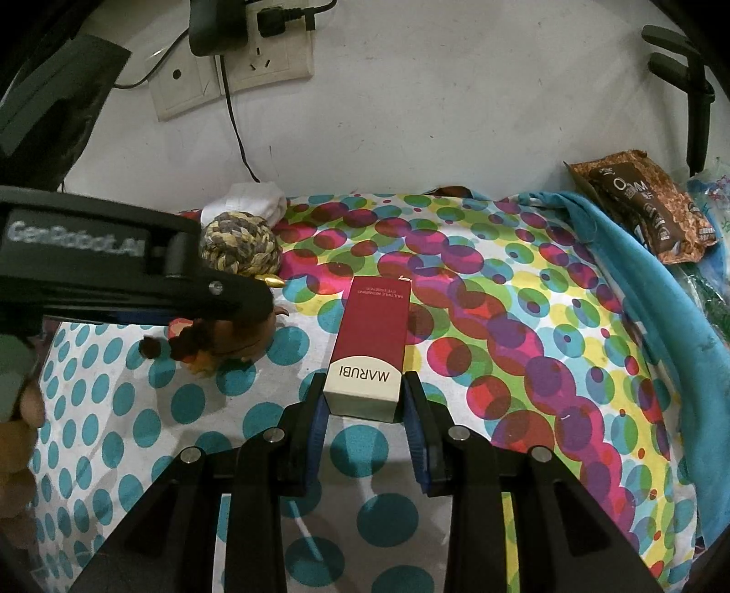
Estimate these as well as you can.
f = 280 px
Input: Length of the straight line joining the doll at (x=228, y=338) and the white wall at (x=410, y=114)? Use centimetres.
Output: 21.1 centimeters
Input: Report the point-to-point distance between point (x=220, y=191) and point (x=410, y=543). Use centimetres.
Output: 32.5 centimeters
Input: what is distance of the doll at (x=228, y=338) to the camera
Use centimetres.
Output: 11.4 centimeters
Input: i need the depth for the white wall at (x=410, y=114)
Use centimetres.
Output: 18.7 centimeters
